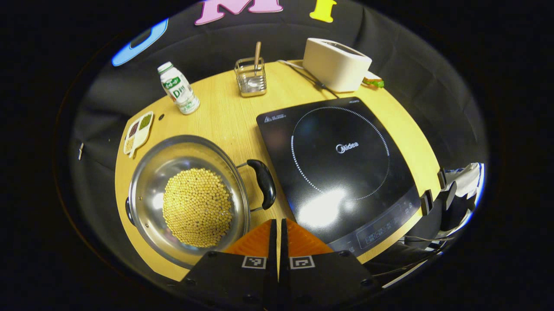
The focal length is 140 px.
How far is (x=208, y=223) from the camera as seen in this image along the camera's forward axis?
21.9 cm

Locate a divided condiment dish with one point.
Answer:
[139, 132]

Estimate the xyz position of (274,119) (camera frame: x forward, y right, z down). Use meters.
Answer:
(0.245, -0.004, -0.081)

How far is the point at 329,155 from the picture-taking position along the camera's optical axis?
0.707 ft

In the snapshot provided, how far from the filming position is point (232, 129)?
0.308 m

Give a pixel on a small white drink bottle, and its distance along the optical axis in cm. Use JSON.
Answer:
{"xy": [178, 89], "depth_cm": 24.0}

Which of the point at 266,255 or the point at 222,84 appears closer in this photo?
the point at 266,255

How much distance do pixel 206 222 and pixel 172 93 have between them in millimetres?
354

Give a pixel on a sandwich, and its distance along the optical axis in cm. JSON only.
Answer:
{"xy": [372, 81], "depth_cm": 32.1}

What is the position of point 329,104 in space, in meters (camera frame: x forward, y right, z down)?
(0.258, 0.113, -0.131)

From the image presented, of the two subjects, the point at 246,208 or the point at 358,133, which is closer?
the point at 246,208

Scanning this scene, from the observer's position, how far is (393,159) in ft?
0.671

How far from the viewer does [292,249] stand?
7.7cm

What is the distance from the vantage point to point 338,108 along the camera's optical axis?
253 mm

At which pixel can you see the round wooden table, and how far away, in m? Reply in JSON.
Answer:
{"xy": [225, 112], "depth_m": 0.332}

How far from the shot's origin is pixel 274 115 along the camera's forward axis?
0.249 meters

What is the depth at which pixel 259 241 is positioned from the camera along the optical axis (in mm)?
90

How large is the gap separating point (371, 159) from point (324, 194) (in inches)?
4.56

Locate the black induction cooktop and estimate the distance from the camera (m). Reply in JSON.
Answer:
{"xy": [342, 173], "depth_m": 0.203}

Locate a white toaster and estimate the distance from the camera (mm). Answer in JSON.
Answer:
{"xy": [336, 64], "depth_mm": 252}

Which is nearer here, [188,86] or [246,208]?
[246,208]

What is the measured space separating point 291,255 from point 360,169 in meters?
0.195

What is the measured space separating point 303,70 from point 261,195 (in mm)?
500
